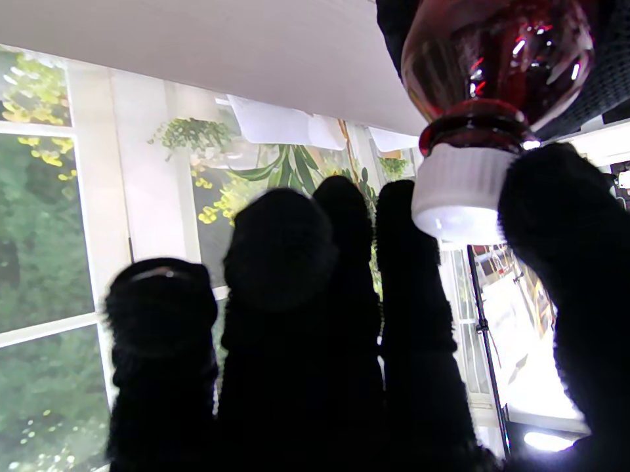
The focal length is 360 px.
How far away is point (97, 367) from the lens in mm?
400

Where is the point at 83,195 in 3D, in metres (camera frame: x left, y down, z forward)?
(0.260, -0.046, 0.401)

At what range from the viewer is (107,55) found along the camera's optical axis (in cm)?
39.5

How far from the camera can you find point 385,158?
969 millimetres

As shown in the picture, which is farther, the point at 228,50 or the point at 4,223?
the point at 228,50

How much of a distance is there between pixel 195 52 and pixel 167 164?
144 mm

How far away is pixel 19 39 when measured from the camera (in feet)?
1.137

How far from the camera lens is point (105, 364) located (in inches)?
16.00

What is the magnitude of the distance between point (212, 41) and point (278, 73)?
0.396ft

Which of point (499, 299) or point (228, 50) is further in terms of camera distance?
point (499, 299)

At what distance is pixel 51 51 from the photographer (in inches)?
14.63

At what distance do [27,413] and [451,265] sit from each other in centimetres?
101.8

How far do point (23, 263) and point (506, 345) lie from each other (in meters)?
2.217

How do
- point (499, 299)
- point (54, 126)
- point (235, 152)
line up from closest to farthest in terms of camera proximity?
point (54, 126), point (235, 152), point (499, 299)

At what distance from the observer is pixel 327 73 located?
523mm

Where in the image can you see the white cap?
[457, 193]

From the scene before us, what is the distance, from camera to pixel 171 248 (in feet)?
1.554

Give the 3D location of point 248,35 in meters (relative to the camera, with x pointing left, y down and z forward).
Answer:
(0.075, -0.228, 0.402)
